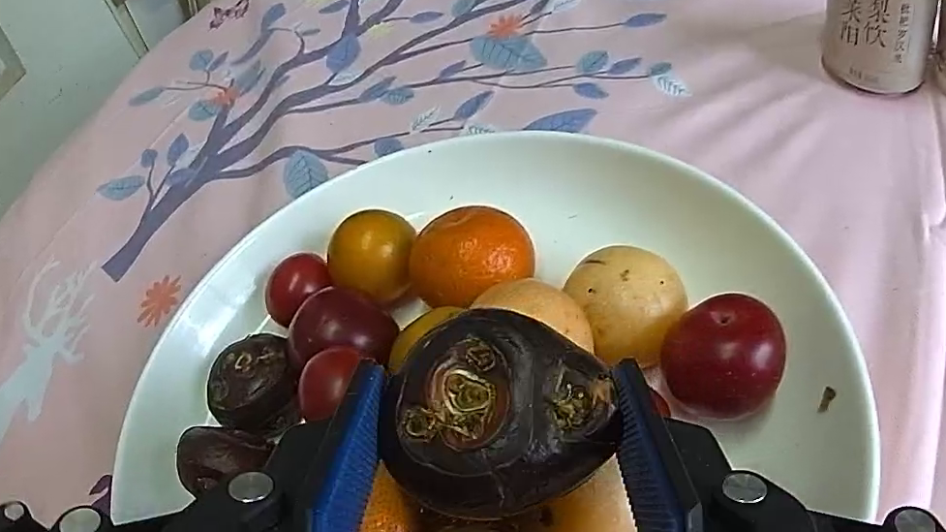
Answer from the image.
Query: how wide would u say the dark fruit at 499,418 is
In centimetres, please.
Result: 4.1
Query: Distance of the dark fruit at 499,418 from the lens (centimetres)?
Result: 10.3
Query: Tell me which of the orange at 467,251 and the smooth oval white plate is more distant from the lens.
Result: smooth oval white plate
